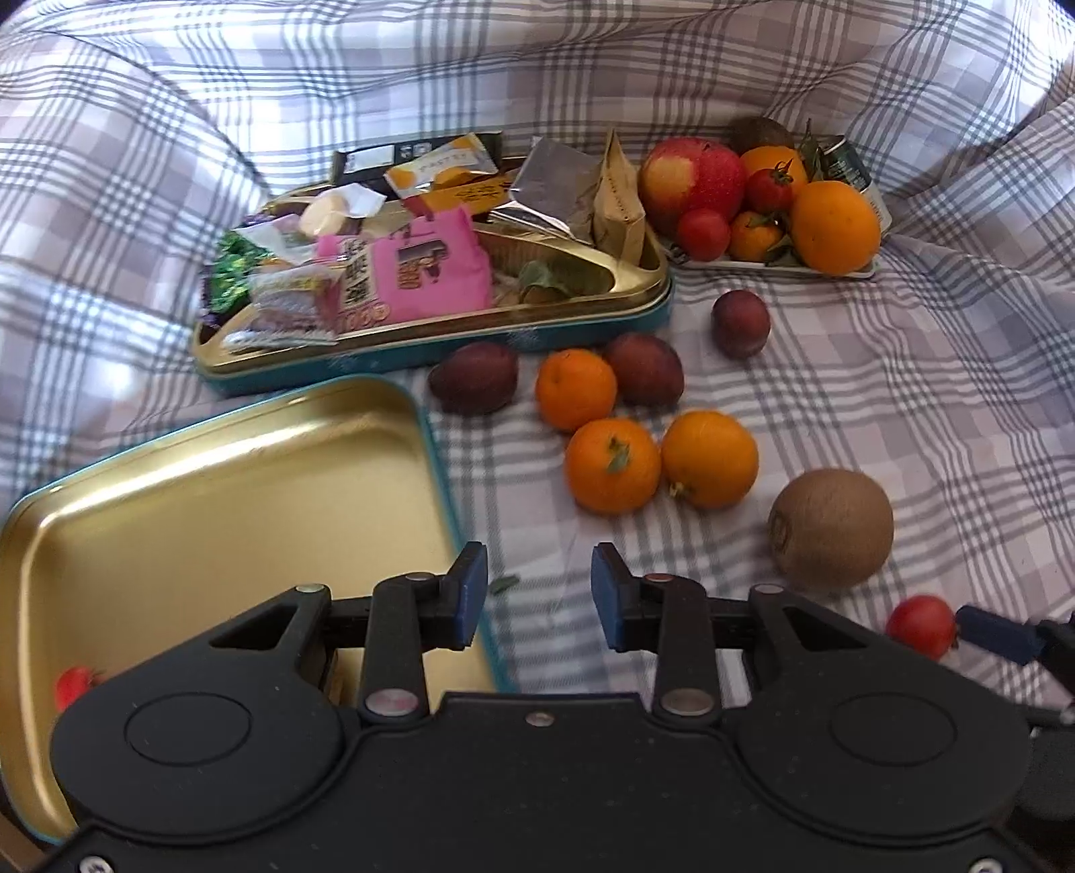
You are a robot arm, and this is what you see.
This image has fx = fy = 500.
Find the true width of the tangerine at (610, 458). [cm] 4.0cm.
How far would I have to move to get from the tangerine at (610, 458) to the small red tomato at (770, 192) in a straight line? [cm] 22.4cm.
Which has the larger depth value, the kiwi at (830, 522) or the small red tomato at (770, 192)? The small red tomato.
